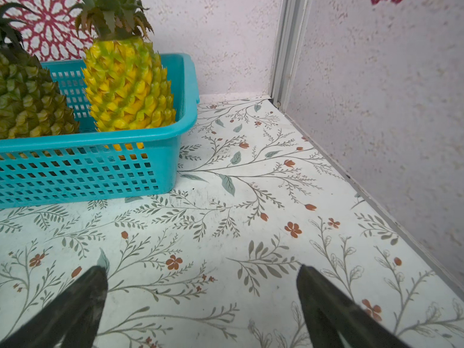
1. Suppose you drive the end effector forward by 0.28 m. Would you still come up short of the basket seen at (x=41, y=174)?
nope
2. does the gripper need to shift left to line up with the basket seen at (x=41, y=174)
yep
